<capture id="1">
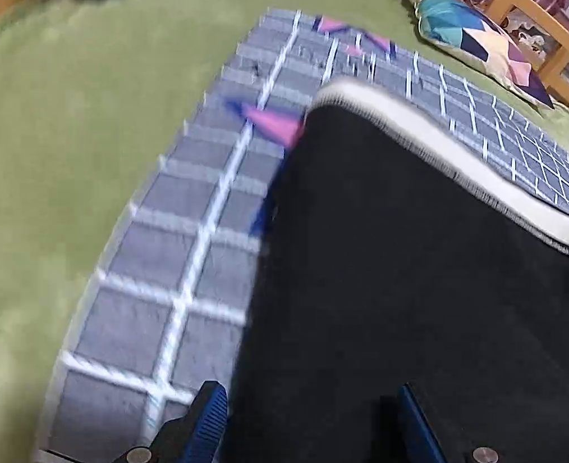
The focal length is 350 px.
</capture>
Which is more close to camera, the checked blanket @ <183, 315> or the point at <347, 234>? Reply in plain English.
Measured from the camera, the closer of the checked blanket @ <183, 315> and the point at <347, 234> is the checked blanket @ <183, 315>.
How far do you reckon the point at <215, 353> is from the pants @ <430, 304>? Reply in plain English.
distance from the point at <215, 353> to the pants @ <430, 304> is roughly 10.5 centimetres
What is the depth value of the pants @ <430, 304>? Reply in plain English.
The scene depth at the pants @ <430, 304> is 15.8 centimetres.
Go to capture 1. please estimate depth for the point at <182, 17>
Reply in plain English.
From where the picture was taken, the point at <182, 17> is about 34.8 centimetres away.
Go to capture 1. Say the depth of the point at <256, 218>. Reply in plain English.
From where the picture was taken, the point at <256, 218> is about 18.2 centimetres away.
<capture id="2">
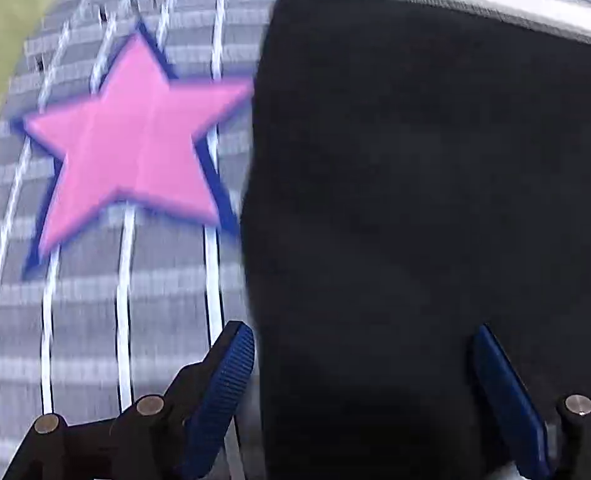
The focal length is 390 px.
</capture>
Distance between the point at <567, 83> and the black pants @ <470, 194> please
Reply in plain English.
The estimated distance from the black pants @ <470, 194> to the point at <567, 83> is 11.2 centimetres.
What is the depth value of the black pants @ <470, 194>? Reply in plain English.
Measured from the camera, the black pants @ <470, 194> are 15.1 centimetres away.
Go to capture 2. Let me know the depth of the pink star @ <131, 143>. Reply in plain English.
The pink star @ <131, 143> lies at roughly 21.1 centimetres from the camera.
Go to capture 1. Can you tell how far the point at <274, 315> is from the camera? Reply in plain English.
The camera is separated from the point at <274, 315> by 13.8 centimetres.
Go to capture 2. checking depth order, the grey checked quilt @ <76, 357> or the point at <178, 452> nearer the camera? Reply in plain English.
Looking at the grey checked quilt @ <76, 357> and the point at <178, 452>, what sits nearer the lens is the point at <178, 452>.
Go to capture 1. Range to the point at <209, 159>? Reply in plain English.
The depth of the point at <209, 159> is 19.9 centimetres.
